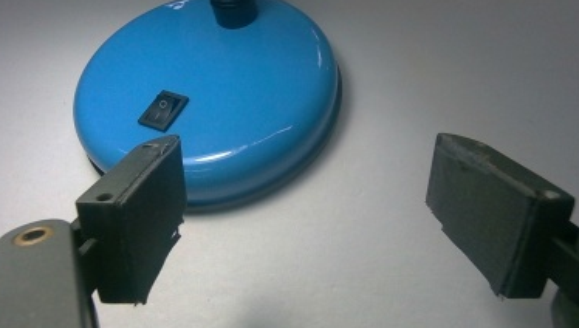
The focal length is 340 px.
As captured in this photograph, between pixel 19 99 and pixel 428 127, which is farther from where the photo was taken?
pixel 19 99

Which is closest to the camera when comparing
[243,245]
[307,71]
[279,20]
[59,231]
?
[59,231]

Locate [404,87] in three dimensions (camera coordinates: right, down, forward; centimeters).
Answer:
(6.4, -4.3, 18.7)

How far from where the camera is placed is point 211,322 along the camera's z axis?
0.425ft

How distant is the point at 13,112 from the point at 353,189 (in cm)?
20.2

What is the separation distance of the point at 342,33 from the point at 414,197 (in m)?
0.12

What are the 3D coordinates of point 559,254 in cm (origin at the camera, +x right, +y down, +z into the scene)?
(5.2, 1.8, 6.6)

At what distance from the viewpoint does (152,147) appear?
0.09 m

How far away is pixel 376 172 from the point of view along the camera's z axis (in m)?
0.16

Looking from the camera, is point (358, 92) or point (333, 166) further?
point (358, 92)

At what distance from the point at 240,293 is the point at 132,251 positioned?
0.248 feet

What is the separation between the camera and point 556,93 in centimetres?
17.9

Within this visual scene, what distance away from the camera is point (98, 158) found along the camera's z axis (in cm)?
15.1

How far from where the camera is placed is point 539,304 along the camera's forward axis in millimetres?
127

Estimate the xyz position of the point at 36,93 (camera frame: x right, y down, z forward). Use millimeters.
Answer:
(-156, -43, 202)

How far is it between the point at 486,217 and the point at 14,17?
1.079 ft

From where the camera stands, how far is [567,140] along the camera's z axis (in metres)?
0.16

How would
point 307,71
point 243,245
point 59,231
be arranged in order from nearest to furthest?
point 59,231
point 243,245
point 307,71

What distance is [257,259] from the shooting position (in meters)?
0.14

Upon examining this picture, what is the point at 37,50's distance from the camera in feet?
0.73

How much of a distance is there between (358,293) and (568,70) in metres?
0.17

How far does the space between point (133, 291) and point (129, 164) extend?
29mm

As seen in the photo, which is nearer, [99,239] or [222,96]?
[99,239]
